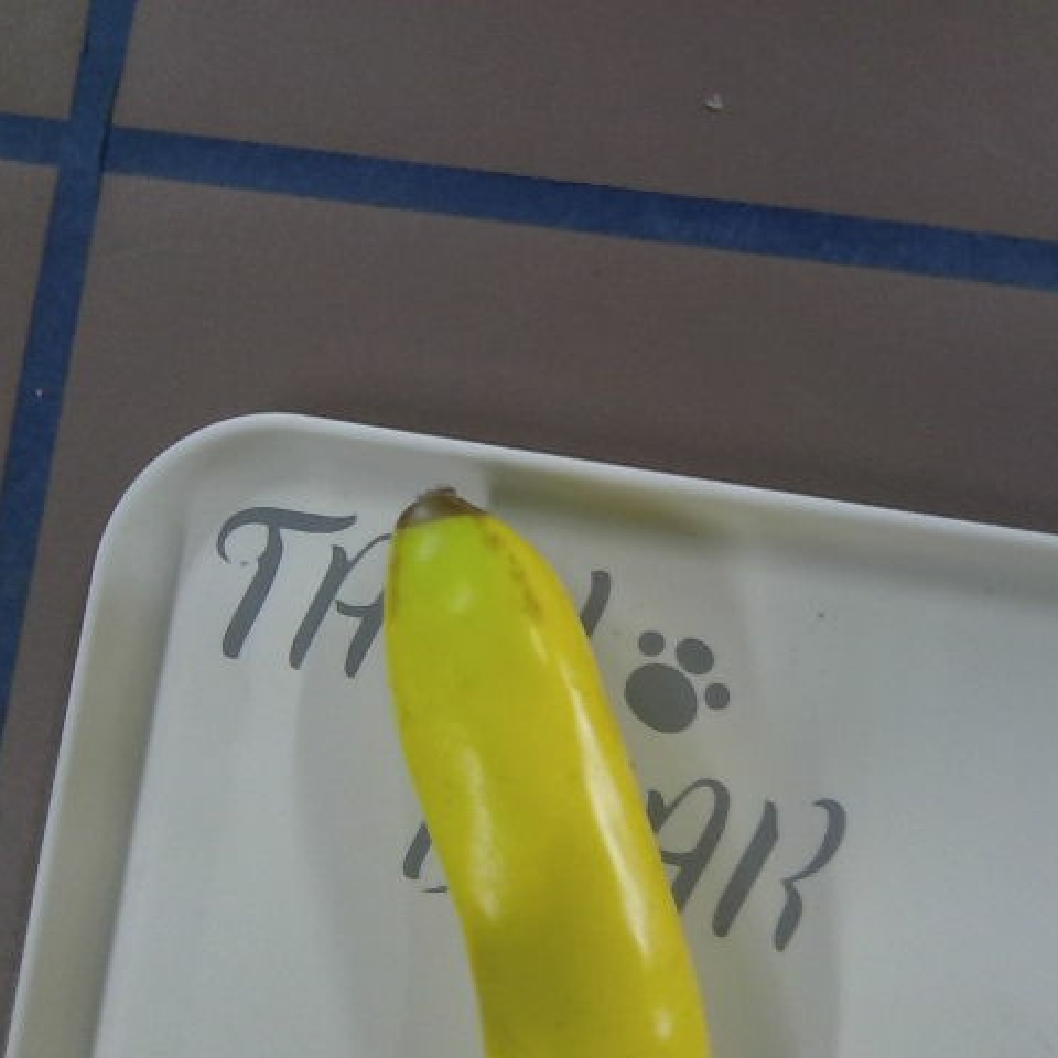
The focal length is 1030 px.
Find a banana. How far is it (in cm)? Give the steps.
Pixel: (510, 737)
Edges: (424, 813), (626, 758)
Size in the image = sqrt((626 - 424)^2 + (813 - 758)^2) = 209 px
Actual size ≈ 3.6 cm
Distance = focal length * actual size / size in the image = 1030 * 3.6 / 209 = 17.7 cm
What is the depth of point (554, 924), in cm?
17.0
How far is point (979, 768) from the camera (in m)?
0.203
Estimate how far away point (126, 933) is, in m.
0.210
